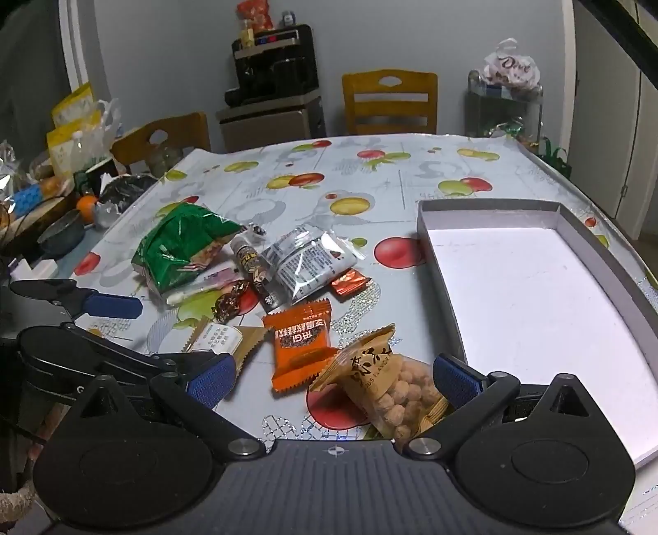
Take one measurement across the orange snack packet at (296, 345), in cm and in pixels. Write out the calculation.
Actual size ≈ 4.1 cm
Endpoints: (274, 349), (329, 341)
Apparent size = √((329 - 274)² + (349 - 341)²) = 56 px
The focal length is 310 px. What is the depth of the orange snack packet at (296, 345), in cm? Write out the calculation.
Depth = focal length · actual size / apparent size = 310 · 4.1 / 56 = 22.7 cm
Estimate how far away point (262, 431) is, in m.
0.188
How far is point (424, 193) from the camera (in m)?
0.421
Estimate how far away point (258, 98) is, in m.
1.185
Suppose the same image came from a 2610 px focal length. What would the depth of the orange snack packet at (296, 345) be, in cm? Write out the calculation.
Depth = focal length · actual size / apparent size = 2610 · 4.1 / 56 = 191.1 cm
